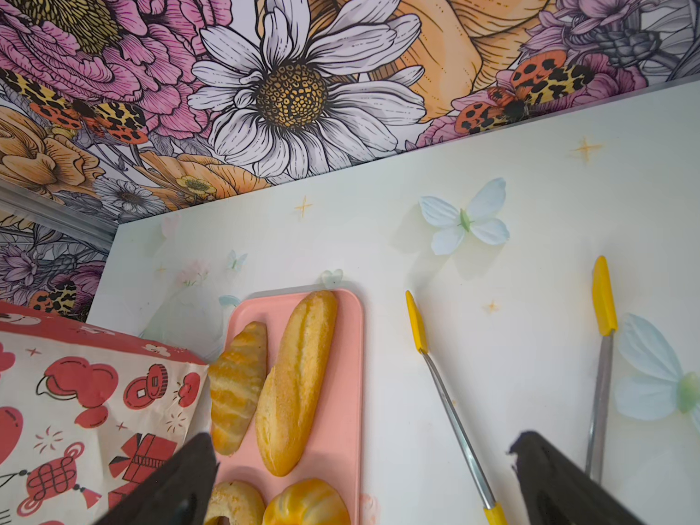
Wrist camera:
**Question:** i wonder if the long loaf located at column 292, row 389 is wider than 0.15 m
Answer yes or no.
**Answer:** no

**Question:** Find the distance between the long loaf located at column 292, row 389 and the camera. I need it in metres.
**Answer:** 0.345

